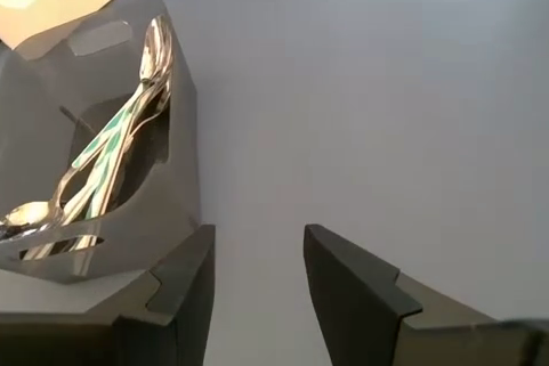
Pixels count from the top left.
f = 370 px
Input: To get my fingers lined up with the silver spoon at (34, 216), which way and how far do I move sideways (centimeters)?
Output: 12.5 to the left
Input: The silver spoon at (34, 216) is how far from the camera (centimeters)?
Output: 22.2
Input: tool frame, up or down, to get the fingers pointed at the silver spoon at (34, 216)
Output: down
